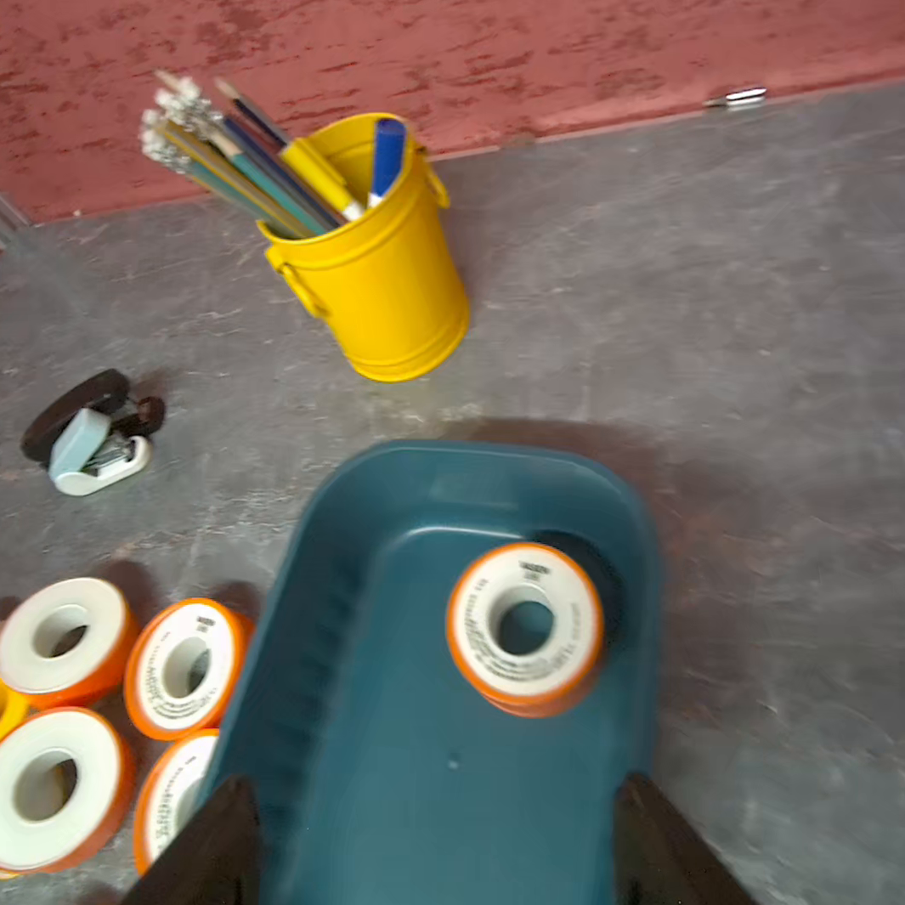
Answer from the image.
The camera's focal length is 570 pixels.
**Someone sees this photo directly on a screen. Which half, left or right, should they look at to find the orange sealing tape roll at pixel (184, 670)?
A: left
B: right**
A

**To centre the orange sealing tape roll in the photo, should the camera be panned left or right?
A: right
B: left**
B

